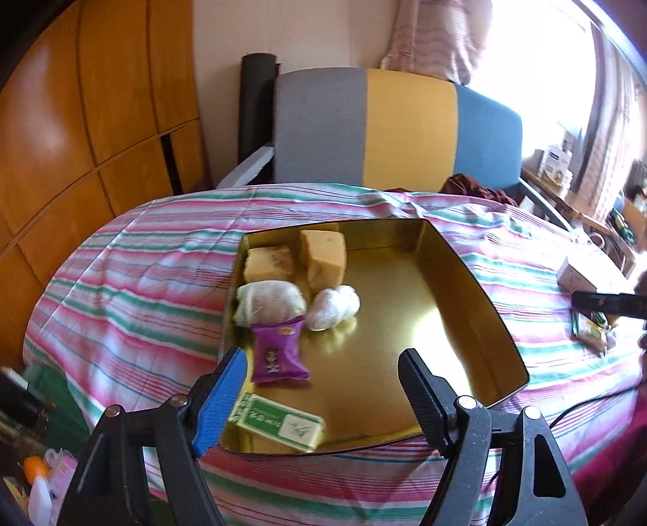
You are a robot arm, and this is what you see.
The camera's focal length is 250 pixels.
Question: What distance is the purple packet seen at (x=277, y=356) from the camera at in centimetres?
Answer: 21.7

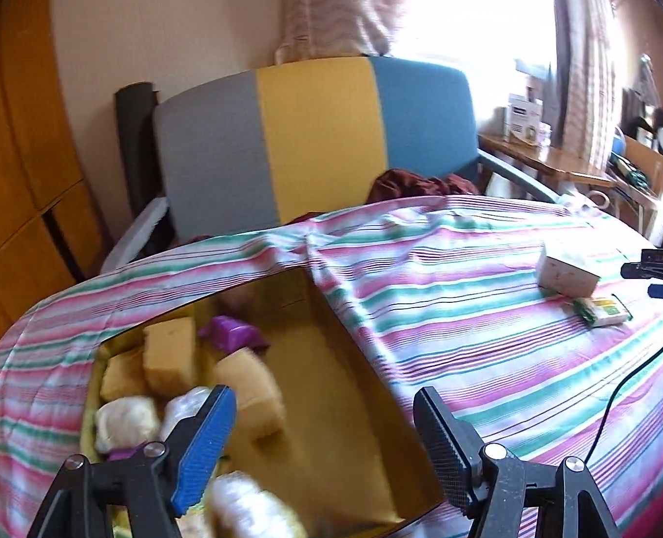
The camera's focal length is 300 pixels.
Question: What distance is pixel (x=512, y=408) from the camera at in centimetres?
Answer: 21.8

